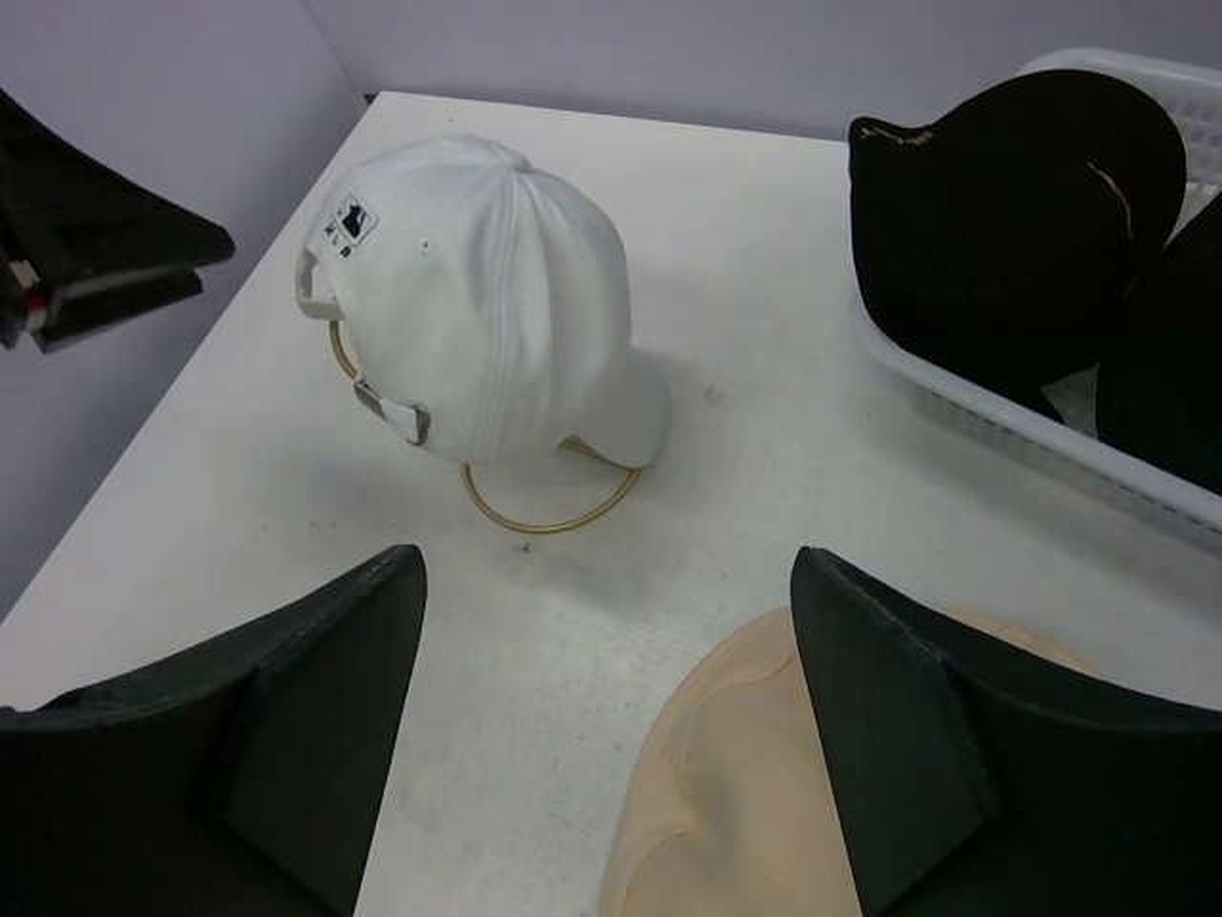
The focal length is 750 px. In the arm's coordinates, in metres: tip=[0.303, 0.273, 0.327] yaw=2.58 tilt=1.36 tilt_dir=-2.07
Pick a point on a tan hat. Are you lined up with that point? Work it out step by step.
Tan hat: at (726, 803)
Where the gripper would land if lowered vertically: (754, 745)
Offset right in the image ~ 0.012 m (measured parallel to the ground, though from here the point appears left of the landing spot)
Offset up in the image ~ -0.042 m
Image right, in the arm's axes = (cos(yaw), sin(yaw)) = (cos(2.58), sin(2.58)) = (-0.846, 0.533)
Image up, in the arm's axes = (-sin(yaw), cos(yaw)) = (-0.533, -0.846)
Move = offset right * image right + offset up * image up = 0.012 * (-0.846, 0.533) + (-0.042) * (-0.533, -0.846) = (0.012, 0.042) m
Goal = tip + move = (0.303, 0.273) + (0.012, 0.042) = (0.315, 0.315) m
Length of the move = sqrt(0.012**2 + 0.042**2) = 0.044 m
Lined up (within 0.02 m)? 0.044 >= 0.02, so no
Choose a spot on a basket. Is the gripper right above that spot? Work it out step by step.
Basket: at (995, 413)
Where the gripper would land if lowered vertically: (754, 745)
Offset right in the image ~ 0.144 m
Offset up in the image ~ 0.141 m
Image right, in the arm's axes = (cos(yaw), sin(yaw)) = (cos(2.58), sin(2.58)) = (-0.846, 0.533)
Image up, in the arm's axes = (-sin(yaw), cos(yaw)) = (-0.533, -0.846)
Move = offset right * image right + offset up * image up = 0.144 * (-0.846, 0.533) + 0.141 * (-0.533, -0.846) = (-0.197, -0.043) m
Goal = tip + move = (0.303, 0.273) + (-0.197, -0.043) = (0.106, 0.230) m
Length of the move = sqrt((-0.197)**2 + (-0.043)**2) = 0.202 m
Lined up (within 0.02 m)? 0.202 >= 0.02, so no
